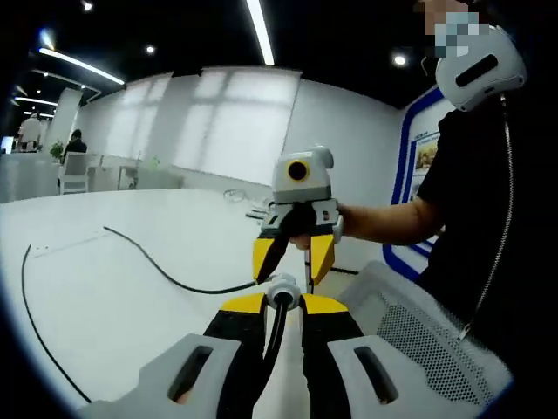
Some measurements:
How much more distant from the viewpoint is the spot at (x=259, y=173) than the point at (x=282, y=291)? Answer in feet. Round it. Answer: 8 feet
Estimate the distance between the camera and the spot at (x=349, y=147). Answer in feet. Round it. Answer: 8 feet
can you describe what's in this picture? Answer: a person in a black t-shirt stands at a big white table, holding a gripper device with yellow and black fingers. a second gripper sticks in from the bottom of the view, with black cables and a light mesh basket around it. behind them is a bright room with covered windows, strip lights on a dark ceiling and people in the far background.
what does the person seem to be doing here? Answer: they seem to be handling a black cable and a small round fitting with two hand-held grippers.
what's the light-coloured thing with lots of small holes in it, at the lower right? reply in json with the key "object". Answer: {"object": "plastic basket"}
Which has the lower depth value, the spot at (x=334, y=313) or the spot at (x=194, y=75)? Answer: The spot at (x=334, y=313)
